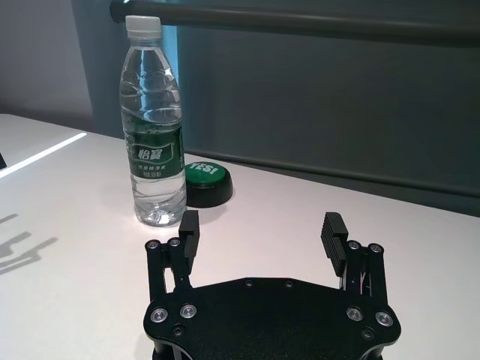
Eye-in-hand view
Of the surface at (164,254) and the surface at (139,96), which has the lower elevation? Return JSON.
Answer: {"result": "surface at (164,254)"}
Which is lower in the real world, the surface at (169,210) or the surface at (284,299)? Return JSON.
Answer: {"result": "surface at (169,210)"}
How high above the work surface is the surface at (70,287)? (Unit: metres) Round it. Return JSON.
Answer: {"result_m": 0.00}
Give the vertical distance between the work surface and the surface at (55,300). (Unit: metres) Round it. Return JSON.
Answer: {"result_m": 0.00}
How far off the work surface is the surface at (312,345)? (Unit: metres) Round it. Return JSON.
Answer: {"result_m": 0.14}
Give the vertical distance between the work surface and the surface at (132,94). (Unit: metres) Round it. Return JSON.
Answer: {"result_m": 0.16}
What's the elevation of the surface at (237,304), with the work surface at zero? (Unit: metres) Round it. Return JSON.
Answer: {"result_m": 0.14}
